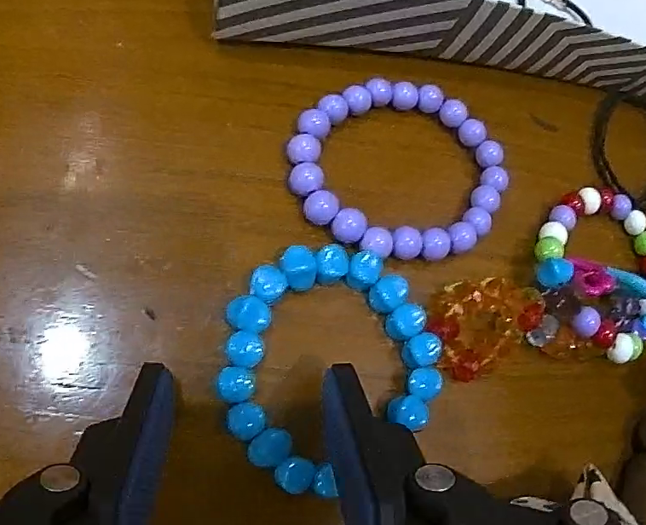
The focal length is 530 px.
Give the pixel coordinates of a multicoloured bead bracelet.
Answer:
[604, 283]

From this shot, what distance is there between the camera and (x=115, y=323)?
0.127 metres

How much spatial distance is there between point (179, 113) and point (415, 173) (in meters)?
0.076

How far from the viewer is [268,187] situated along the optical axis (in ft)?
0.489

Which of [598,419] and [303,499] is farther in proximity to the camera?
[598,419]

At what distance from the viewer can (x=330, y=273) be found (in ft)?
0.454

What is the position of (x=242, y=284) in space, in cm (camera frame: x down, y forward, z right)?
(0.6, 13.9, -2.1)

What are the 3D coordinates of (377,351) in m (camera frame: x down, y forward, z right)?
(0.024, 0.143, 0.015)

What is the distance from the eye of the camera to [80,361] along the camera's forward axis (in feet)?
0.398

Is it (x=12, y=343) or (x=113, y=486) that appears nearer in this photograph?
(x=113, y=486)

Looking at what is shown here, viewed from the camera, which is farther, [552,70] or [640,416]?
[552,70]

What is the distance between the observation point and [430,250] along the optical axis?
0.148m

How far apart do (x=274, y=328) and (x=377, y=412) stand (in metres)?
0.036

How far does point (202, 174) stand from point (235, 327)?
0.046 meters

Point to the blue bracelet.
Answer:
(327, 355)

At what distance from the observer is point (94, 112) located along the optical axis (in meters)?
0.142

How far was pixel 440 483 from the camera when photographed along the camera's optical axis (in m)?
0.079

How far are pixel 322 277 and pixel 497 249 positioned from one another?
6.2 centimetres

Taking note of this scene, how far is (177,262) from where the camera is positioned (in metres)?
0.136

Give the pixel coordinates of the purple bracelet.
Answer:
[400, 172]
